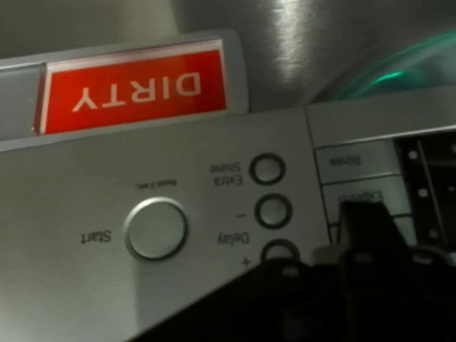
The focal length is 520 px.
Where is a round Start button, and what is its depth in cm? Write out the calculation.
Pixel: (157, 230)
Edges: (156, 197), (156, 261)
Size in the image = 261 - 197 = 64 px
Real size ≈ 2.3 cm
Depth = focal length * real size / size in the image = 520 * 2.3 / 64 = 18.7 cm
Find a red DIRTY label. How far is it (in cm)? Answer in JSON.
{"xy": [137, 87], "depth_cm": 22.1}
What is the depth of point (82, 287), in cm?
17.5
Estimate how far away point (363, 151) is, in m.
0.188
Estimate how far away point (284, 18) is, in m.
0.247
